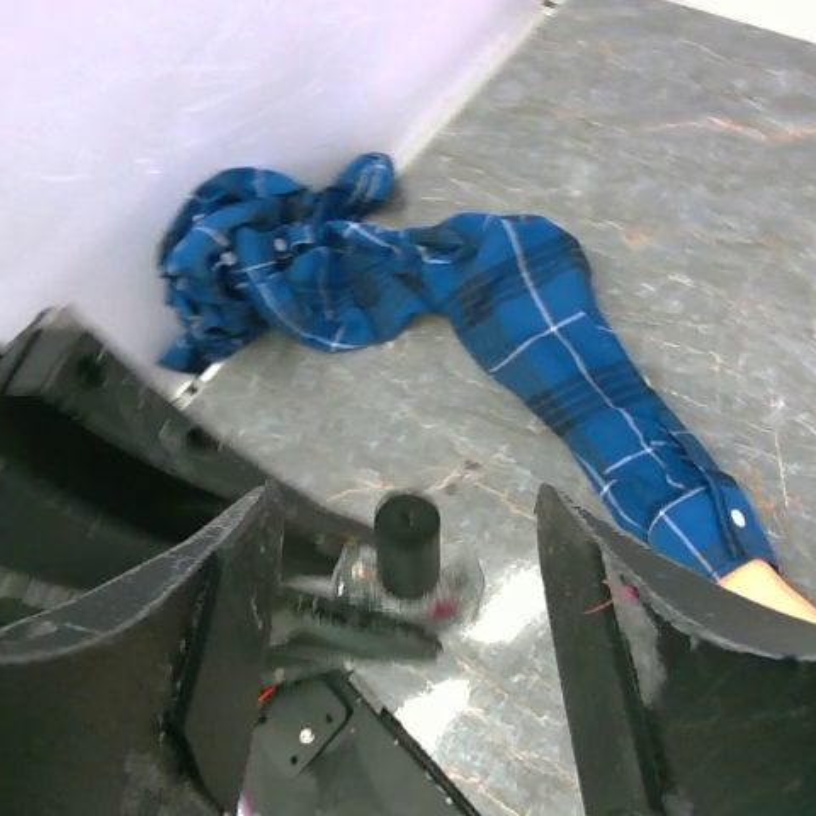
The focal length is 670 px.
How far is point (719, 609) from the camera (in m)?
0.086
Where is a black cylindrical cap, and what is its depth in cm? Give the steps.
Pixel: (408, 519)
Edges: (376, 546), (439, 546)
Apparent size = 439 − 376 = 63 px
Physical size ≈ 1.4 cm
Distance = focal length × physical size / apparent size = 670 × 1.4 / 63 = 14.9 cm
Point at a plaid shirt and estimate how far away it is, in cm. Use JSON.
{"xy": [260, 250], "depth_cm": 61.1}
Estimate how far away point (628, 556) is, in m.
0.115
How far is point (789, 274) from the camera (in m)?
0.539
